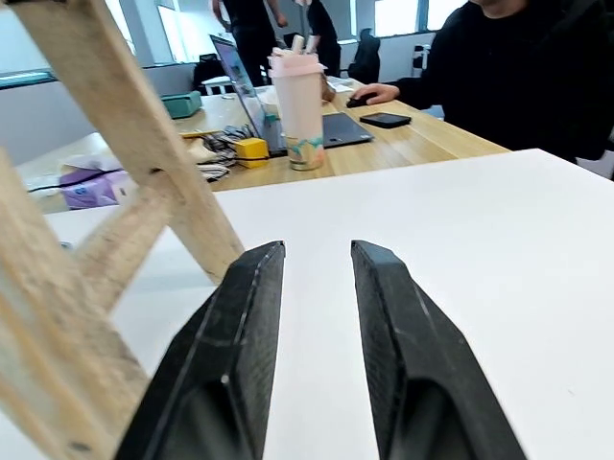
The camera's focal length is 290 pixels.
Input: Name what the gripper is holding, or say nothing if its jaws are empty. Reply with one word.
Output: Nothing
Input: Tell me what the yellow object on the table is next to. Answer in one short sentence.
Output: The yellow object is next to a pink cup.
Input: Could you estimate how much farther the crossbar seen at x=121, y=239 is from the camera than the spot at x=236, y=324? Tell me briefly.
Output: The crossbar seen at x=121, y=239 is farther by 0.079 metres.
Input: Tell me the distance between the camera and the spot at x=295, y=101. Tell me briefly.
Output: About 0.466 metres.
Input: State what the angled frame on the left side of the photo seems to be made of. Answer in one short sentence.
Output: The frame seems to be made of wood.
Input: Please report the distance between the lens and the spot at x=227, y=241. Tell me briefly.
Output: Estimated at 0.221 metres.
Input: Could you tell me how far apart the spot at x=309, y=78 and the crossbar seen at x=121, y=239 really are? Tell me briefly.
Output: Looks like 0.422 metres.
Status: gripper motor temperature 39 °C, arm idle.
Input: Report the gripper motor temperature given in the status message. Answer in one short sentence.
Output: The gripper motor temperature is 39 °C.
